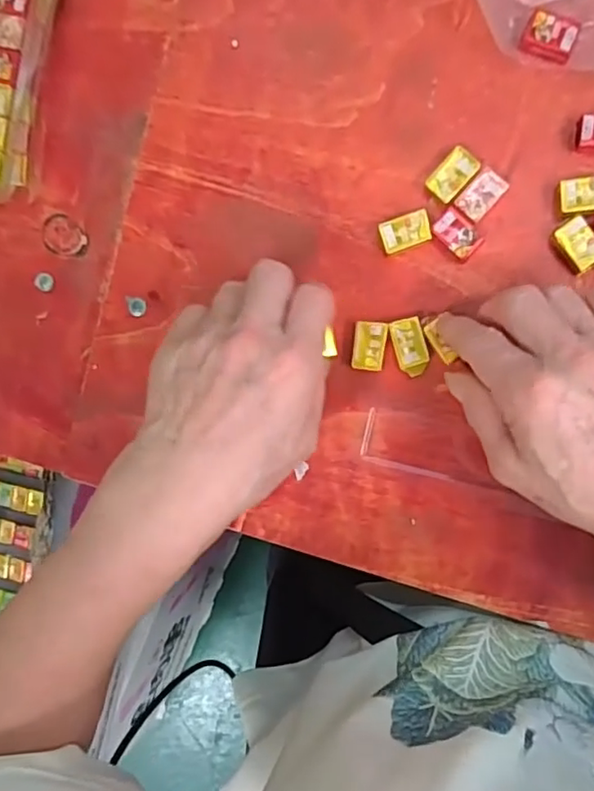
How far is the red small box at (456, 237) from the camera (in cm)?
31.9
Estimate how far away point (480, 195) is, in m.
0.312
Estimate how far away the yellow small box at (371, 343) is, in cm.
32.6
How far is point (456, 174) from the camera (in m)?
0.310
